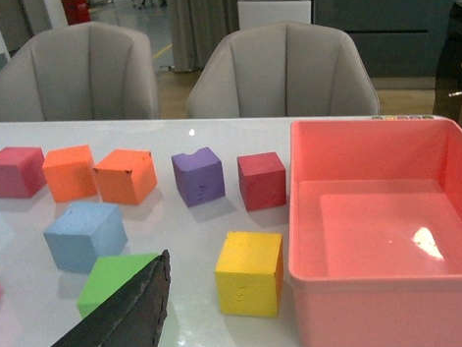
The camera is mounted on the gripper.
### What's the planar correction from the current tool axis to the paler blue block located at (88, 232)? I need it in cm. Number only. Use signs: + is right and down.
(-22.7, 20.4)

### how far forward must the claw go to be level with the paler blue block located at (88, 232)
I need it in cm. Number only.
26.4

